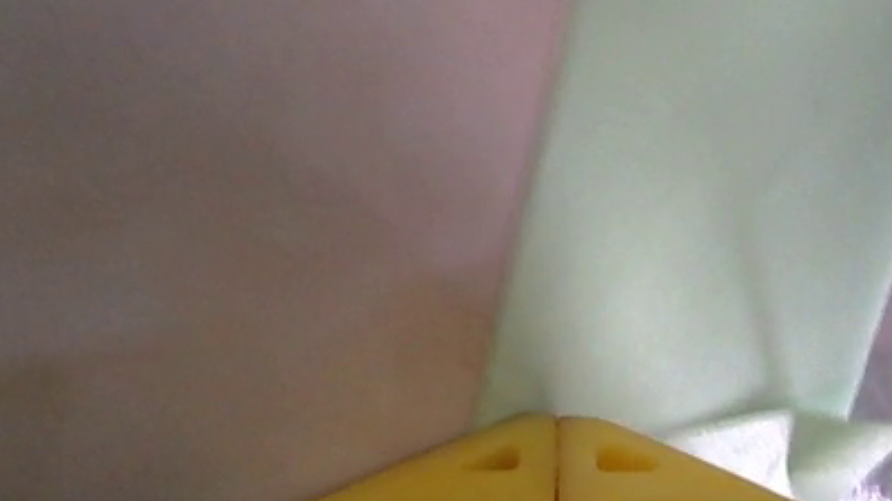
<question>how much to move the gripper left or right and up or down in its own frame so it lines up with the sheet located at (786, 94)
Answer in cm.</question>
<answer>Right by 2.9 centimeters, then up by 2.9 centimeters.</answer>
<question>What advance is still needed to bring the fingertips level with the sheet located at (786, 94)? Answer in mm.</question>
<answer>Approximately 32 millimeters.</answer>
